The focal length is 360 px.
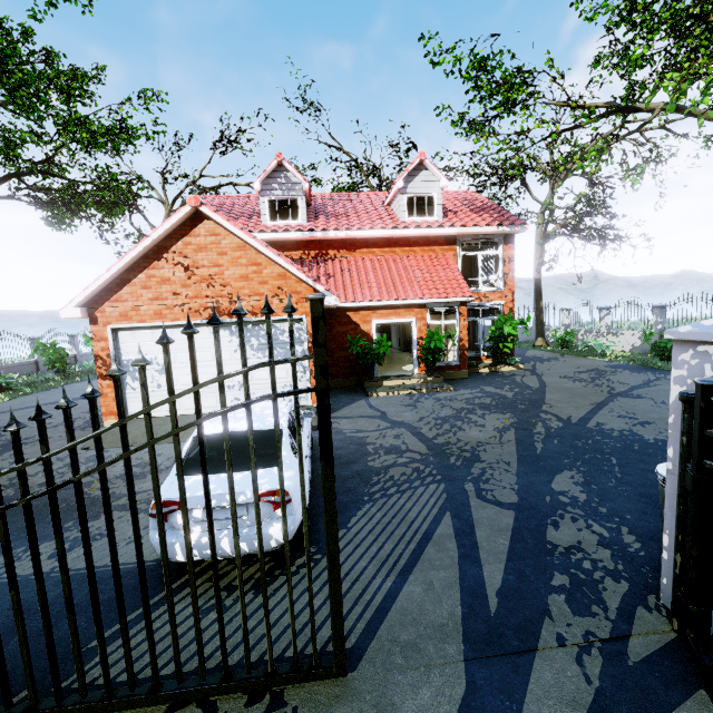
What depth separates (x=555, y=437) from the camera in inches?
300

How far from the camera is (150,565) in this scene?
422 cm

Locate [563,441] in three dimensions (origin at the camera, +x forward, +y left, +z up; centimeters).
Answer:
(736, -427, -176)

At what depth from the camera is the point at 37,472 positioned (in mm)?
7176

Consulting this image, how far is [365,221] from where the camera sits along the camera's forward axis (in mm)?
15656

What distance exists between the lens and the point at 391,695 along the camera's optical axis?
2.64m

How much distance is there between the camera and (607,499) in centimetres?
511

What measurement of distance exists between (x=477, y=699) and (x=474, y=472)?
3.79 m

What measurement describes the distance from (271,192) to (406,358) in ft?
34.2

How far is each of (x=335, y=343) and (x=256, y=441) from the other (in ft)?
24.2

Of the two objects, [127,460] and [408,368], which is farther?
[408,368]

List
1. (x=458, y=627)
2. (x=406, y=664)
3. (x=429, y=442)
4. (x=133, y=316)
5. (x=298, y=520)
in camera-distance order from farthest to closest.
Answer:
1. (x=133, y=316)
2. (x=429, y=442)
3. (x=298, y=520)
4. (x=458, y=627)
5. (x=406, y=664)

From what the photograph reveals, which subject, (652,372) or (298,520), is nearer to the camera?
(298,520)

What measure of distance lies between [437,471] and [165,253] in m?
8.52

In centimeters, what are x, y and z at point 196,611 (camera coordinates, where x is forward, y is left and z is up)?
(259, 116, -185)

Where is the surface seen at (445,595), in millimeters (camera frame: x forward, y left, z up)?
(3547, -881, -2378)

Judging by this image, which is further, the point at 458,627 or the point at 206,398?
the point at 206,398

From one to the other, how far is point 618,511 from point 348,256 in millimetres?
13256

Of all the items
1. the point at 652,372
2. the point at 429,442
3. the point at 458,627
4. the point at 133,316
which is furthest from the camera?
the point at 652,372

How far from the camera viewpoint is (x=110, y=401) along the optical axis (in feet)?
31.4

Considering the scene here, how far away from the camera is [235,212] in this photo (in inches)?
651

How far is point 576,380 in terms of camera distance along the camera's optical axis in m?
13.2

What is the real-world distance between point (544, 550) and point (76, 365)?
26.2 m
